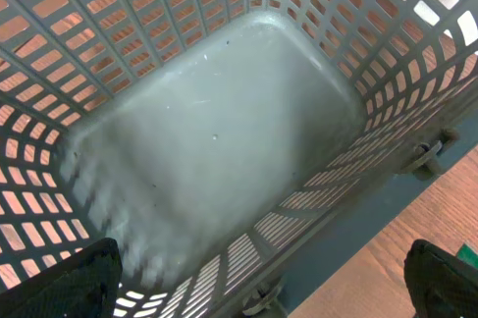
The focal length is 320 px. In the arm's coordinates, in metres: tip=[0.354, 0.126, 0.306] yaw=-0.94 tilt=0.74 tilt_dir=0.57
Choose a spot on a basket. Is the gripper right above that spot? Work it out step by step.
Basket: pixel (183, 101)
Spot straight below the gripper: (243, 243)
Error right in the image ≈ -0.081 m
Error up in the image ≈ 0.171 m
Image right, in the arm's axes = (cos(yaw), sin(yaw)) = (cos(-0.94), sin(-0.94)) = (0.590, -0.808)
Image up, in the arm's axes = (-sin(yaw), cos(yaw)) = (0.808, 0.590)
Move = error right × image right + error up × image up = -0.081 × (0.590, -0.808) + 0.171 × (0.808, 0.590) = (0.090, 0.166) m
Goal = tip + move = (0.354, 0.126) + (0.090, 0.166) = (0.444, 0.292) m
Length of the move = √(0.090² + 0.166²) = 0.189 m
Lined up (within 0.02 m)? 0.189 ≥ 0.02, so no
